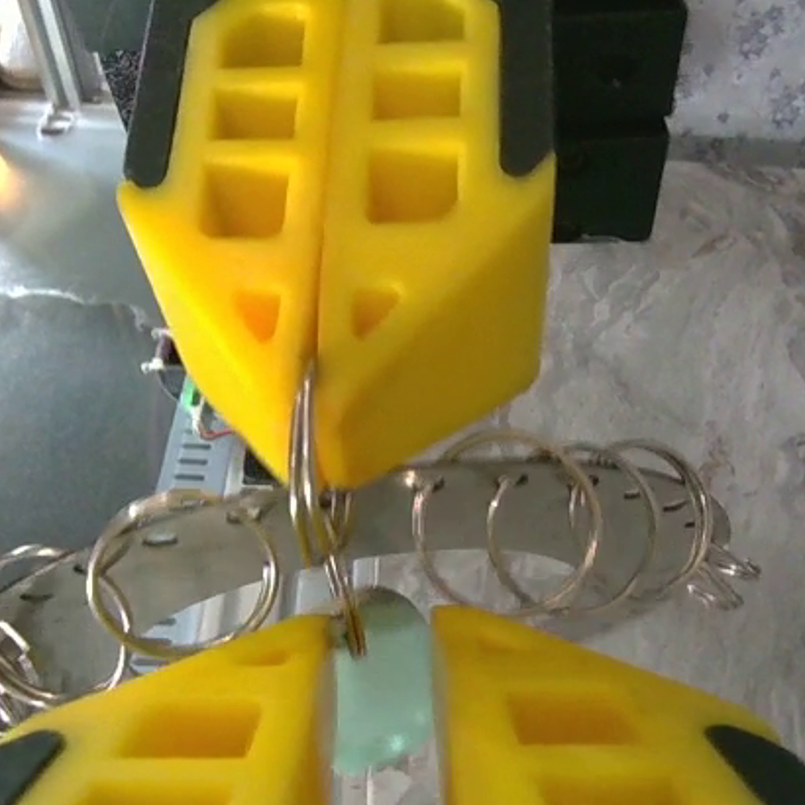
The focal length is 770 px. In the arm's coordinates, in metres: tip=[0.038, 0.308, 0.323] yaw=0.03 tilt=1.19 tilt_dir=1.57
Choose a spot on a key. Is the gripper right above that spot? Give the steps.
Key: at (381, 696)
Spot straight below the gripper: (383, 654)
Offset right in the picture ≈ 0.000 m
Offset up in the picture ≈ -0.004 m
Picture right, in the arm's axes = (cos(yaw), sin(yaw)) = (cos(0.03), sin(0.03)) = (1.000, 0.030)
Picture up, in the arm's axes = (-sin(yaw), cos(yaw)) = (-0.030, 1.000)
Move = offset right * picture right + offset up * picture up = 0.000 * (1.000, 0.030) + (-0.004) * (-0.030, 1.000) = (0.000, -0.004) m
Target = tip + move = (0.038, 0.308) + (0.000, -0.004) = (0.038, 0.304) m
Distance to move = sqrt(0.000^2 + (-0.004)^2) = 0.004 m
Lined up (within 0.02 m)? 0.004 < 0.02, so yes
